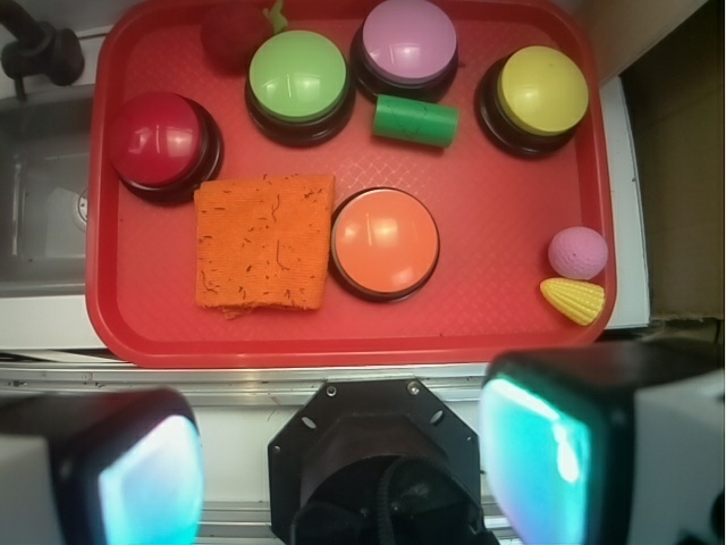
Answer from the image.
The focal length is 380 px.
<question>Between the small pink fuzzy ball seen at 579,253 and the point at 79,207, how far is it (centimeters)? Just the number. If it isn't there, say "missing".</question>
<answer>39.6</answer>
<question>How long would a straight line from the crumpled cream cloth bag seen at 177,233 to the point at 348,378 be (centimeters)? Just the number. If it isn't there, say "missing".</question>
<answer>missing</answer>
<question>Measure the point at 604,217 to the point at 388,359, straight line. [centimeters] Just the number.</question>
<answer>20.2</answer>
<question>Locate a red tray with one point. If it isn't there, say "missing".</question>
<answer>478,318</answer>
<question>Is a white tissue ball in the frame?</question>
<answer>no</answer>
<question>Where in the image can you see a pink button? If it isn't there, say "missing".</question>
<answer>411,39</answer>
<question>Point to the yellow corn toy. If it isn't there, say "missing".</question>
<answer>573,301</answer>
